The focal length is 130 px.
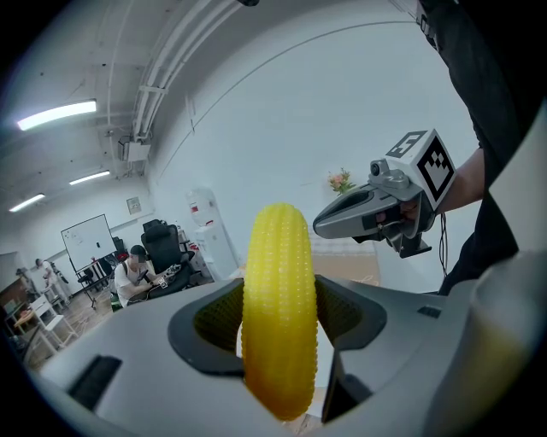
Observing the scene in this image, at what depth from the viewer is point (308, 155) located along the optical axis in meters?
0.819

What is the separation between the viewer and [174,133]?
164.5cm

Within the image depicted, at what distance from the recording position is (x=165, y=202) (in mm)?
2708

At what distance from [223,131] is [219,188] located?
613mm

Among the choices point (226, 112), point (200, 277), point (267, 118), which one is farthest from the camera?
point (200, 277)

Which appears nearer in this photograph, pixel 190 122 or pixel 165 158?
pixel 190 122

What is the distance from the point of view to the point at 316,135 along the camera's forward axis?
0.745 metres

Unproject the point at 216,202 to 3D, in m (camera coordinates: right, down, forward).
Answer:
(-0.718, -0.173, 1.508)

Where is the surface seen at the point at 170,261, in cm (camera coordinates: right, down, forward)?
(-134.5, 58.0, 135.3)

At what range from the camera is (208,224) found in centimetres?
148.5

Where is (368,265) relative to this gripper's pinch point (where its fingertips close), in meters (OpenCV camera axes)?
(0.336, 0.128, 0.288)

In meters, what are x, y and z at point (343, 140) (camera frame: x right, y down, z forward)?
(0.419, -0.472, 0.676)

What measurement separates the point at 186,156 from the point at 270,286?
220.5 cm

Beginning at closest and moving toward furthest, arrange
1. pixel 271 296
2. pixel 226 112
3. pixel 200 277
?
pixel 271 296, pixel 226 112, pixel 200 277

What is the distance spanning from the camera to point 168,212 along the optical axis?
274.7cm

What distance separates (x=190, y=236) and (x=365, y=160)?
9.810ft

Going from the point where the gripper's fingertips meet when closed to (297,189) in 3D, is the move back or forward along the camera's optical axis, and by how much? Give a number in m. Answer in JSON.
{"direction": "forward", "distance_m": 0.828}

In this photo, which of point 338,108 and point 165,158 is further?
point 165,158

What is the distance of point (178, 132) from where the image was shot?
1.578m

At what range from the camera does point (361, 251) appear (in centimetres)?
48.9

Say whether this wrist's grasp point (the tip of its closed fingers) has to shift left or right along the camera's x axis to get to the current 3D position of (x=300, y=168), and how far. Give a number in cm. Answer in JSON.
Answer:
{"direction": "right", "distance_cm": 17.2}

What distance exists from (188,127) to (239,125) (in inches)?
42.08

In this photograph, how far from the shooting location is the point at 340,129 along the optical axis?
660mm

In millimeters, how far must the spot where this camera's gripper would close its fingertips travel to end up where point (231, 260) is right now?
1708

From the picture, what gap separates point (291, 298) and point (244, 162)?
1196 millimetres

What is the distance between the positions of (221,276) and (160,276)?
0.750 metres

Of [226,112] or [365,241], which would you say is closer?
[365,241]
